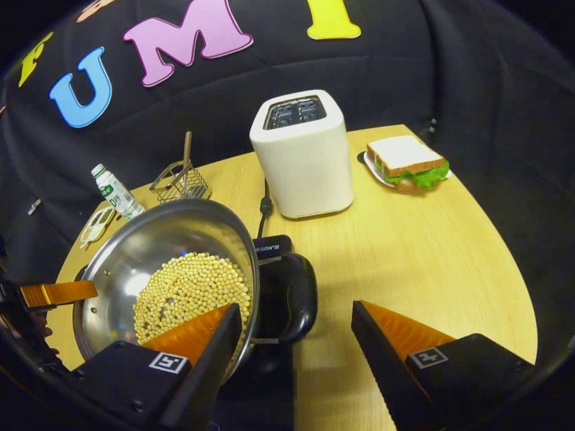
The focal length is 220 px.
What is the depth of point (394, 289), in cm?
23.2
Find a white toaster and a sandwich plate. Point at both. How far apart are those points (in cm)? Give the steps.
White toaster: at (302, 154), depth ≈ 26.6 cm
Sandwich plate: at (405, 164), depth ≈ 30.4 cm
Difference in the image plane ≈ 16.1 cm
Depth difference = 30.4 - 26.6 = 3.8 cm
Total distance = √(difference in the image plane² + depth difference²) = √(16.1² + 3.8²) = 16.5 cm
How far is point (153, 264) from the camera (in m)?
0.273
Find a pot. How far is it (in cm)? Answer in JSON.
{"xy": [174, 282], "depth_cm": 24.9}
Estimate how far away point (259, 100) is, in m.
0.596
